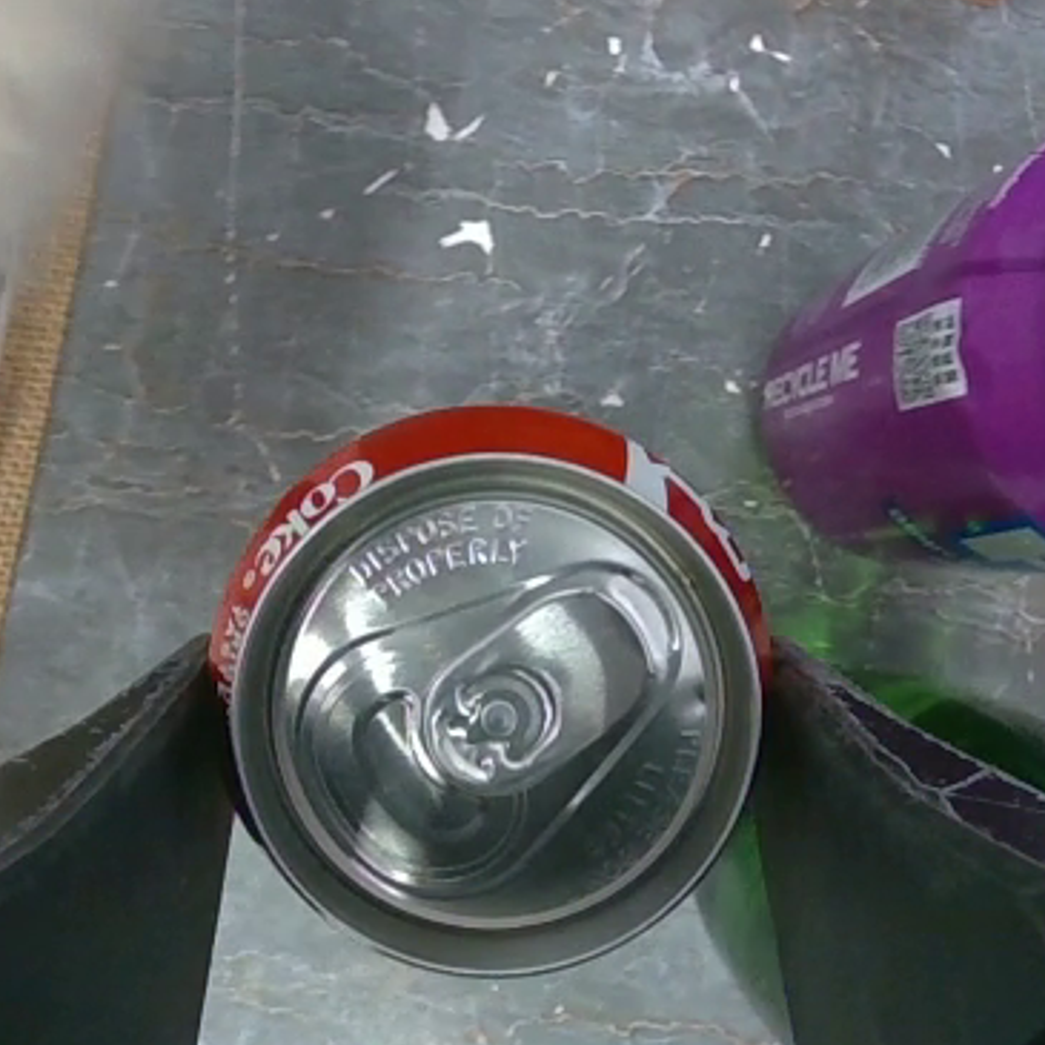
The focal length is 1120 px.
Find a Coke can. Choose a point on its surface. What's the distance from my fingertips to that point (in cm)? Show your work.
Where the fingertips would meet: pixel (495, 674), depth ≈ 14.9 cm
Coke can: pixel (488, 642), depth ≈ 11.8 cm
Forward = object depth − fingertip depth = 11.8 − 14.9 = -3.1 cm
Right of the fingertips ≈ 0.0 cm
Down from the fingertips ≈ -0.7 cm
Total distance = √(forward² + right² + down²) = √((-3.1)² + 0.0² + (-0.7)²) = 3.2 cm
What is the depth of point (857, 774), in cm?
9.9
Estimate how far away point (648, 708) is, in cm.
11.9
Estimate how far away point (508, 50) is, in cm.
23.9
